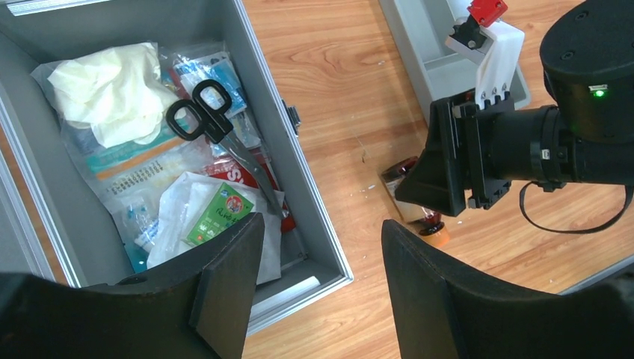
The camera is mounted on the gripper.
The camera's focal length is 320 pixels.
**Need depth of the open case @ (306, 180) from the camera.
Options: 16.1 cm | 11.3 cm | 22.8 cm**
22.8 cm

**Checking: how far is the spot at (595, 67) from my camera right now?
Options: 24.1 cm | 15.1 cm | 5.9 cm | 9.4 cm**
15.1 cm

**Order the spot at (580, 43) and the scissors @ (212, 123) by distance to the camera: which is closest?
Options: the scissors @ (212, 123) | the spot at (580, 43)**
the spot at (580, 43)

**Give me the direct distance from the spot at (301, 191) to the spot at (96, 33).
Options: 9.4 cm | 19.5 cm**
19.5 cm

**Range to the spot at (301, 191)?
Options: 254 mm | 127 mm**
254 mm

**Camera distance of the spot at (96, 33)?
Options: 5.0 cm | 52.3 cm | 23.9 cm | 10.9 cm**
23.9 cm

